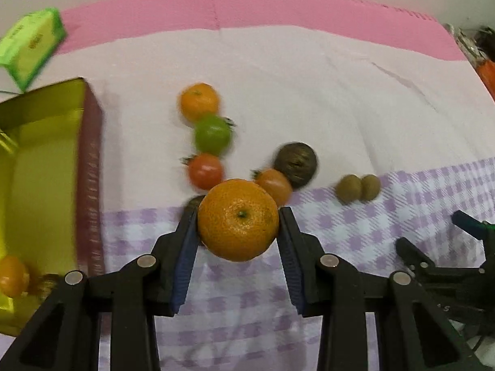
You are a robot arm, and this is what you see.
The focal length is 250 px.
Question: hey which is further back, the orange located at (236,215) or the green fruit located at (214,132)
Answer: the green fruit

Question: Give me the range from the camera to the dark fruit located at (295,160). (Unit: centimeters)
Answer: 21.3 centimeters

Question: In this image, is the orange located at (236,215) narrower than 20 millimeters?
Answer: no

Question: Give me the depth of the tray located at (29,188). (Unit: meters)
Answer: 0.195 meters

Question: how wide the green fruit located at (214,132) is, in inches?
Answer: 1.3 inches

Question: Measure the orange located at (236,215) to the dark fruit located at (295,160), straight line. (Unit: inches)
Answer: 4.8 inches

